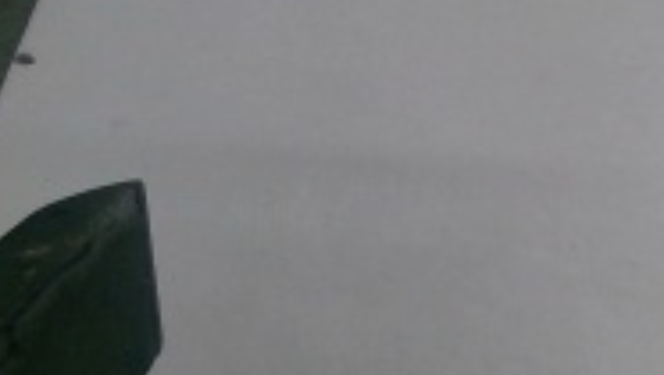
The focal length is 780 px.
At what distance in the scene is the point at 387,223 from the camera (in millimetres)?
161

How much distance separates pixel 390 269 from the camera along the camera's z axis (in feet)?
0.51

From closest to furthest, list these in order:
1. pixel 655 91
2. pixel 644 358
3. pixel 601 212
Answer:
pixel 644 358
pixel 601 212
pixel 655 91

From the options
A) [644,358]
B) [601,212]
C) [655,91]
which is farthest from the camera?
[655,91]

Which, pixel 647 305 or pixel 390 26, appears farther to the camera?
pixel 390 26

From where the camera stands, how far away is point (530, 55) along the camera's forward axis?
192 millimetres

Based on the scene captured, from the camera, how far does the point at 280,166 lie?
17.0 cm

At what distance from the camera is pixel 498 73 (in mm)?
188

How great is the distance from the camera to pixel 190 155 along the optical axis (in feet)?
0.56

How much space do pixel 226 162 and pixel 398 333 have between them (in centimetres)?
5.4

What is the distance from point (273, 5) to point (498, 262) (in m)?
0.09

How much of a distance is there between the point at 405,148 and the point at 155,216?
0.06 metres

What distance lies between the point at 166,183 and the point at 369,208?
43mm

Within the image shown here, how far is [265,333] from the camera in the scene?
145mm

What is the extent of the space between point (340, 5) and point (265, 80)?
0.03 m

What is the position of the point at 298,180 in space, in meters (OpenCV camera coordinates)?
(-0.007, -0.001, 0.168)

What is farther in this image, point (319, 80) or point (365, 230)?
point (319, 80)

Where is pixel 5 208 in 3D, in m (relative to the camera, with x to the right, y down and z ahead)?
(-0.064, 0.004, 0.162)

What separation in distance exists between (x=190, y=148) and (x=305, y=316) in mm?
49

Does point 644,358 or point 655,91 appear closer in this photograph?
point 644,358

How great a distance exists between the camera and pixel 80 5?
0.20 m

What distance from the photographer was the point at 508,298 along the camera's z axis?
150 mm

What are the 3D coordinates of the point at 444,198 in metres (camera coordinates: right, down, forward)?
(0.024, 0.002, 0.165)
